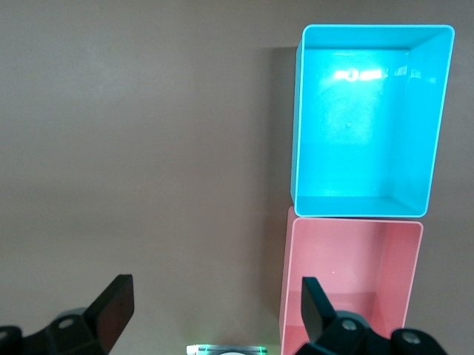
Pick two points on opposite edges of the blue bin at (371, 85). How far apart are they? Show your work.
Real size ≈ 32.4 cm
Edges: (367, 216), (376, 25)
Size in pixels = √((376 − 367)² + (216 − 25)²) = 191 px
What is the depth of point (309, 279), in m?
0.141
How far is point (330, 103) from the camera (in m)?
0.573
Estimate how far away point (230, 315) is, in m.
0.680
